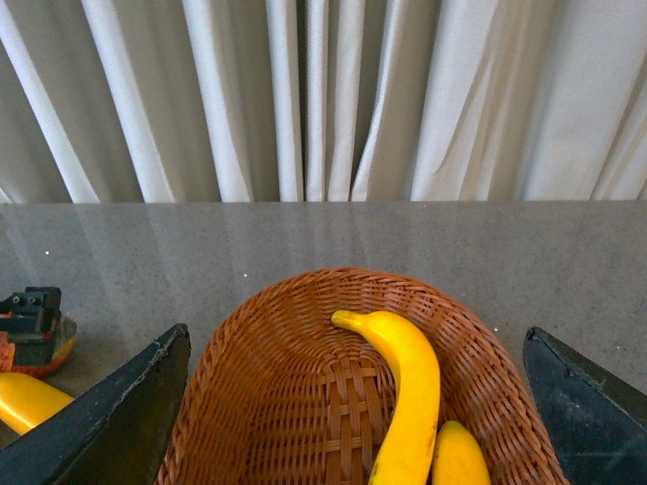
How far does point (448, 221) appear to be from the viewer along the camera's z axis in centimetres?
60.4

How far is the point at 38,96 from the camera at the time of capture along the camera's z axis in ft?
1.874

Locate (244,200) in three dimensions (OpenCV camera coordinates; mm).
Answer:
(-132, -78, 672)

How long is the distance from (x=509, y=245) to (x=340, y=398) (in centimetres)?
34.5

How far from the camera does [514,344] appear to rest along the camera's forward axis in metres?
0.401

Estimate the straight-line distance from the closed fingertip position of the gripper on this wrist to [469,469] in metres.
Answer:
0.210

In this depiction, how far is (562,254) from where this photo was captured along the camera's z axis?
527mm

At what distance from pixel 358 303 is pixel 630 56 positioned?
0.476m

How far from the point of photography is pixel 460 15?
19.09 inches

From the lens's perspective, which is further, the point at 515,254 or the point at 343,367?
the point at 515,254

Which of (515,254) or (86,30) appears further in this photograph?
(86,30)

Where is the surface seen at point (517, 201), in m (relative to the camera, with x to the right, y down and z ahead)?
(0.317, -0.075, 0.657)

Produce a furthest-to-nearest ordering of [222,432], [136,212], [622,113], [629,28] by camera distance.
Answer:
1. [136,212]
2. [622,113]
3. [629,28]
4. [222,432]

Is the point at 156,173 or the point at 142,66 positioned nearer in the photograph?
the point at 142,66

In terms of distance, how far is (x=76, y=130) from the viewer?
2.029 feet

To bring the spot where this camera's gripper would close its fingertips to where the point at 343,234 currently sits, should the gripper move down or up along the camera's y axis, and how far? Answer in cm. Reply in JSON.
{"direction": "up", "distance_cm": 4.0}

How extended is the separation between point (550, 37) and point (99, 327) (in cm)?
67.4

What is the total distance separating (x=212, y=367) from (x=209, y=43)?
43.2 cm

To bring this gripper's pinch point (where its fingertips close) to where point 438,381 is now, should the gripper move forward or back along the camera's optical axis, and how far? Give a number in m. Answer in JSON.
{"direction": "forward", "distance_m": 0.204}

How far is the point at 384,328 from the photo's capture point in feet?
1.164

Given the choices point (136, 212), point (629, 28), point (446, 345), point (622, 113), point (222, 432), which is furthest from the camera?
point (136, 212)

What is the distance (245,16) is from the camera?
547mm

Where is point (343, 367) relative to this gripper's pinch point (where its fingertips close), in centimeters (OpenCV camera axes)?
(1.0, 8.6, 26.1)

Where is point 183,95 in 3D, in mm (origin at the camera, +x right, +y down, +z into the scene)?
(-216, -235, 619)

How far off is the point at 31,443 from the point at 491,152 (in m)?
0.653

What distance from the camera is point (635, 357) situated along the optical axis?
1.260 ft

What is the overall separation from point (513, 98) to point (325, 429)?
1.705 ft
